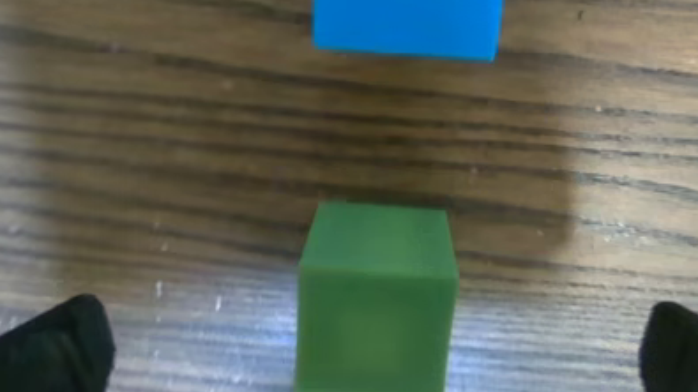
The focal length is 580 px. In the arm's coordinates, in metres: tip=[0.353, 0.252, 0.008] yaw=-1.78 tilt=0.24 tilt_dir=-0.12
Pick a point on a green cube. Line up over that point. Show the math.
Green cube: at (377, 262)
Where the gripper would land: (373, 328)
Gap right in the picture ≈ 0.000 m
Gap up in the picture ≈ 0.013 m
Picture right, in the arm's axes = (cos(yaw), sin(yaw)) = (cos(-1.78), sin(-1.78)) = (-0.208, -0.978)
Picture up, in the arm's axes = (-sin(yaw), cos(yaw)) = (0.978, -0.208)
Move = gap right * picture right + gap up * picture up = 0.000 * (-0.208, -0.978) + 0.013 * (0.978, -0.208) = (0.013, -0.003) m
Goal = tip + move = (0.353, 0.252) + (0.013, -0.003) = (0.366, 0.249) m
Distance to move = sqrt(0.013^2 + (-0.003)^2) = 0.013 m
Lined up already (within 0.02 m)? 0.013 < 0.02, so yes
